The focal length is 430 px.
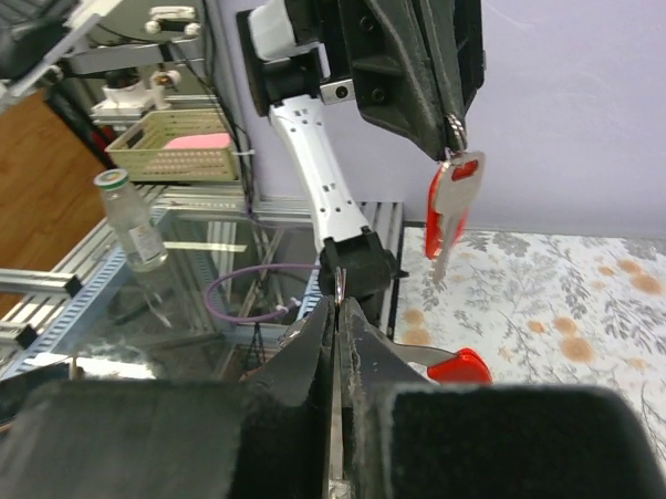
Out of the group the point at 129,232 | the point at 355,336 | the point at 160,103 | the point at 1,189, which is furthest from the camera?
the point at 1,189

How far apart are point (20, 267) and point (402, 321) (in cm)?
176.8

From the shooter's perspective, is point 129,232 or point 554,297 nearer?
point 554,297

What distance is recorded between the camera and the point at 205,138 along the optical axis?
1038 millimetres

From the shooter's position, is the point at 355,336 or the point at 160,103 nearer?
the point at 355,336

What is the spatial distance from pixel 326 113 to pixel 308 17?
455 millimetres

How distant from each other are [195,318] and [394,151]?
43.5cm

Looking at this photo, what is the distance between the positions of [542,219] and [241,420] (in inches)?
33.62

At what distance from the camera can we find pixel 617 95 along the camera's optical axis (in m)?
0.633

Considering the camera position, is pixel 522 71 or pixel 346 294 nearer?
pixel 346 294

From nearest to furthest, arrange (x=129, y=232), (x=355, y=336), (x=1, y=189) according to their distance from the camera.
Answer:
(x=355, y=336)
(x=129, y=232)
(x=1, y=189)

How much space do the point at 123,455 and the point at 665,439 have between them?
0.584 m

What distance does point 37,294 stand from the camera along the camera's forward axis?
0.701 metres

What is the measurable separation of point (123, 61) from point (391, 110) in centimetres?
67.0

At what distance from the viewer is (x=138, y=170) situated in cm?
97.2

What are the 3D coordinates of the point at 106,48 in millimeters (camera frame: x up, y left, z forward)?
(316, 355, 682)

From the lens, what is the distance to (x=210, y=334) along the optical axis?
0.618 meters

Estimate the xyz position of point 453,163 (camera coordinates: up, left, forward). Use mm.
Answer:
(27, -38, 136)

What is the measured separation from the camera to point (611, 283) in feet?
2.045

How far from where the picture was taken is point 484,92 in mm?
669

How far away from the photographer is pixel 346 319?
0.389 feet

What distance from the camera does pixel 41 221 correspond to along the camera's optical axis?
6.127 ft

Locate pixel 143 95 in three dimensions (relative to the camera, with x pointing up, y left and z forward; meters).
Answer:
(0.446, 0.550, 1.260)
